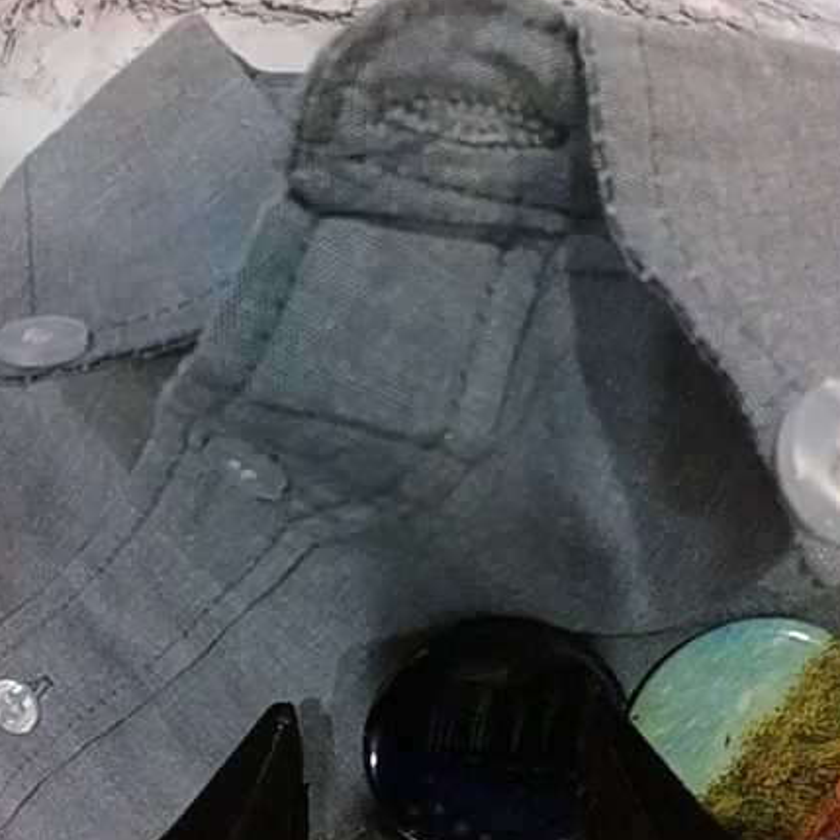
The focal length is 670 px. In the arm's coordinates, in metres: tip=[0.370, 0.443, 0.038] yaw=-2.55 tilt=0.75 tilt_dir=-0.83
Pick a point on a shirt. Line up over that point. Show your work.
Shirt: pixel (470, 314)
Where the gripper would land: (440, 732)
Offset right in the picture ≈ 0.010 m
Offset up in the picture ≈ 0.047 m
Picture right, in the arm's axes = (cos(yaw), sin(yaw)) = (cos(-2.55), sin(-2.55)) = (-0.830, -0.558)
Picture up, in the arm's axes = (-sin(yaw), cos(yaw)) = (0.558, -0.830)
Move = offset right × picture right + offset up × picture up = 0.010 × (-0.830, -0.558) + 0.047 × (0.558, -0.830) = (0.018, -0.045) m
Target = tip + move = (0.370, 0.443) + (0.018, -0.045) = (0.388, 0.398) m
Distance to move = √(0.018² + (-0.045)²) = 0.048 m
Lined up to begin with (within 0.02 m)? 0.048 ≥ 0.02, so no
